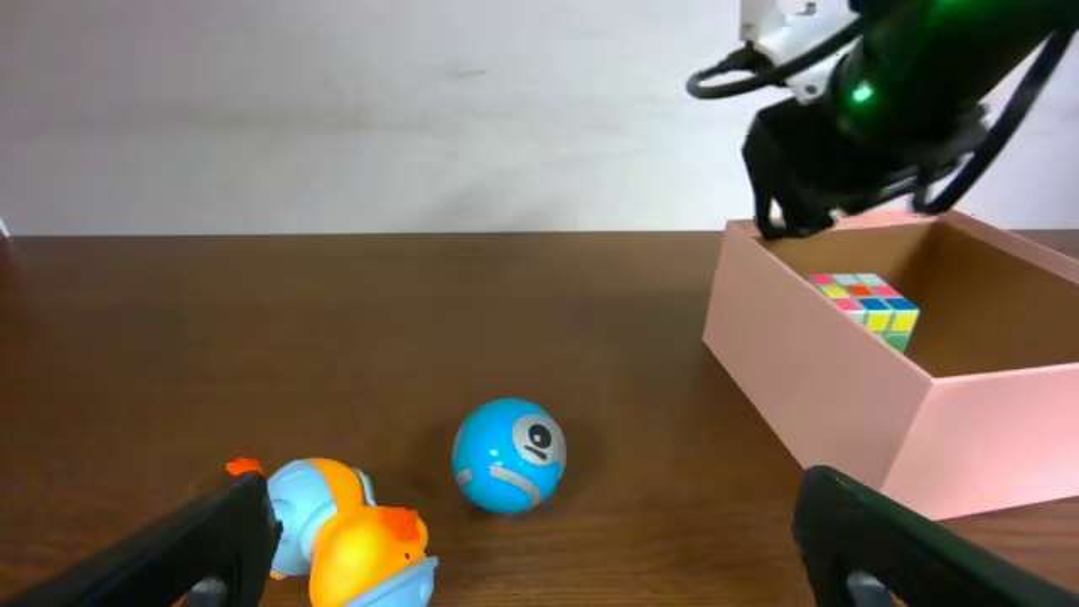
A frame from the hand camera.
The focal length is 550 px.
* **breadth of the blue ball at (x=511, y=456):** 2.2 inches
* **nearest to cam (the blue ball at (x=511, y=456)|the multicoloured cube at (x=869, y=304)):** the blue ball
